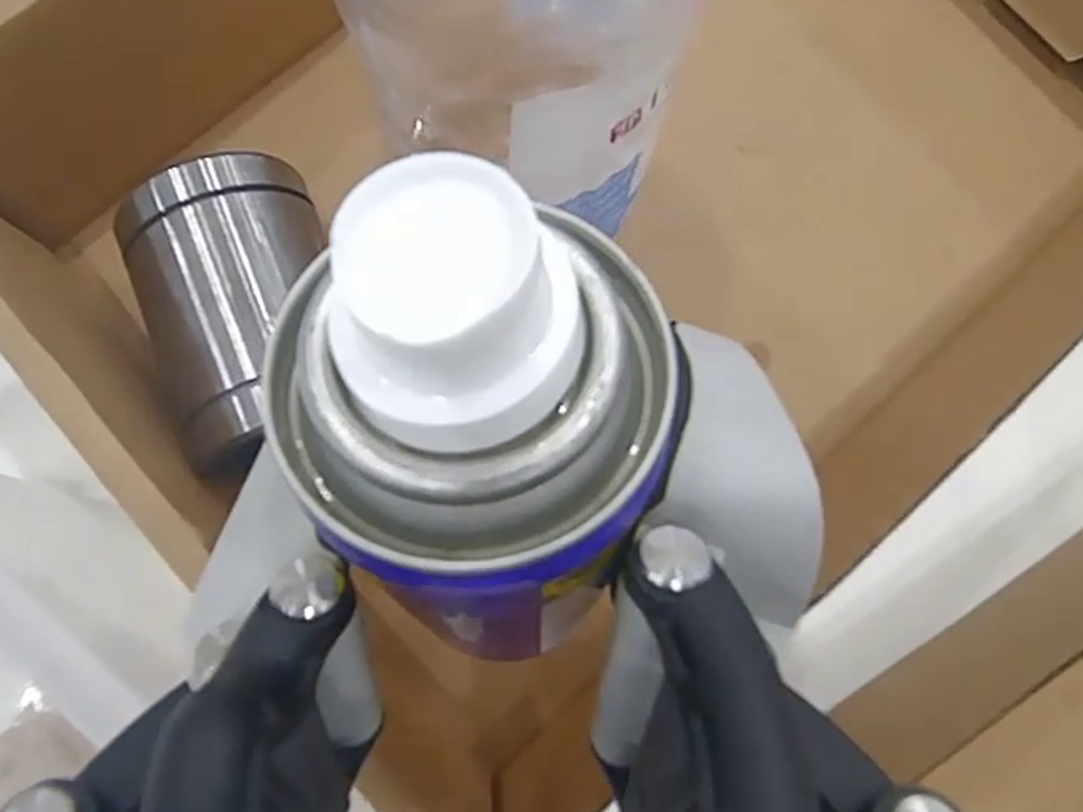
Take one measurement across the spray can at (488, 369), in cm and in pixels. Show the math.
Physical span ≈ 4.5 cm
Edge pixels: (361, 566), (583, 223)
Apparent span = √((583 − 361)² + (566 − 223)²) = 409 px
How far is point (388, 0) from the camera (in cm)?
10.6
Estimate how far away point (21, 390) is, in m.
0.225
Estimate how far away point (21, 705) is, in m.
0.208
